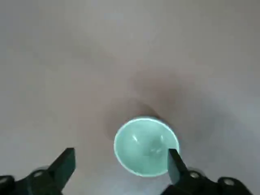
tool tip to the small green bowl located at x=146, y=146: 0.206 meters
